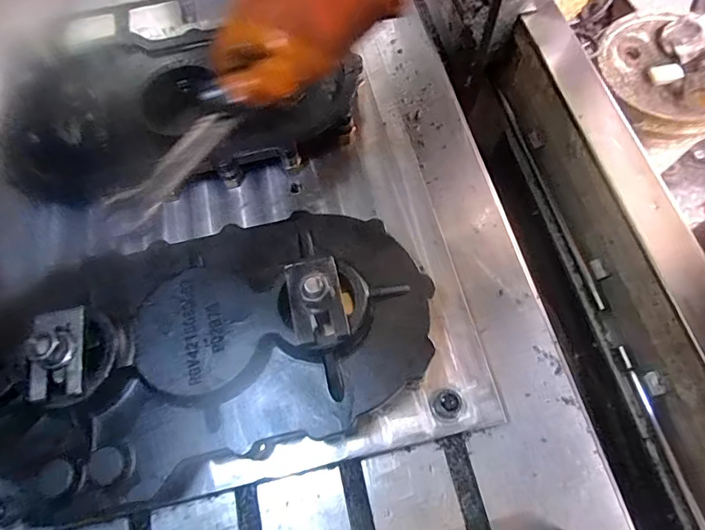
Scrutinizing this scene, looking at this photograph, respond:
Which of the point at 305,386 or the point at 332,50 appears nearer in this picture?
the point at 332,50

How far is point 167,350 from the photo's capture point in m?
0.403

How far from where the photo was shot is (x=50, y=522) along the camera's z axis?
0.379 metres

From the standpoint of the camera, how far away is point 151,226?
538 mm

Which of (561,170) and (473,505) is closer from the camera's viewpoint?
(473,505)

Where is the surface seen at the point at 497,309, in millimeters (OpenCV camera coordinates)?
(152, 47, 504)

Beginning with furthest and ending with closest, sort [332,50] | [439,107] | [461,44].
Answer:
1. [461,44]
2. [439,107]
3. [332,50]

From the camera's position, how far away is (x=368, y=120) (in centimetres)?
57.6

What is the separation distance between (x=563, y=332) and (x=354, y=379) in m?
0.582

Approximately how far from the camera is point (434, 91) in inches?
25.18

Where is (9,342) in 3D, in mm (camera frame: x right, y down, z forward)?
(-298, 67, 414)

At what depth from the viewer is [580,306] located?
0.858 metres

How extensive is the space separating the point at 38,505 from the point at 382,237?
365 millimetres

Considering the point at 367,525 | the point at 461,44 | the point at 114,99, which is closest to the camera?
the point at 367,525

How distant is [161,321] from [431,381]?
0.252m

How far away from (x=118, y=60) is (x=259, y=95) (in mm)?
342

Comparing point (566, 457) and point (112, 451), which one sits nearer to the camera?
point (112, 451)

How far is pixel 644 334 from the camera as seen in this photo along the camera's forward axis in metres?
0.651

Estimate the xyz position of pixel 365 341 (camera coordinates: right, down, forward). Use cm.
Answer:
(1.1, 6.8, 42.4)

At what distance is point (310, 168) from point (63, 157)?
28.2cm

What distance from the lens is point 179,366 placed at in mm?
400

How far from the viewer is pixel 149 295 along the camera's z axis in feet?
1.413

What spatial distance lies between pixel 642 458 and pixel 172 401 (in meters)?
0.730
